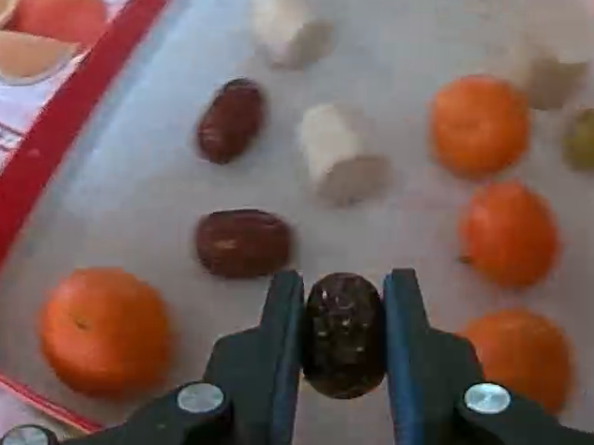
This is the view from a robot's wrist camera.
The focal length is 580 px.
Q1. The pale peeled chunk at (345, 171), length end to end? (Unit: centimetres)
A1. 3.3 cm

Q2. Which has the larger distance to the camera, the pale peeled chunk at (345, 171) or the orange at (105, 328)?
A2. the pale peeled chunk

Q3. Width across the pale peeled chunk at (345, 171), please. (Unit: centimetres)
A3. 2.0 cm

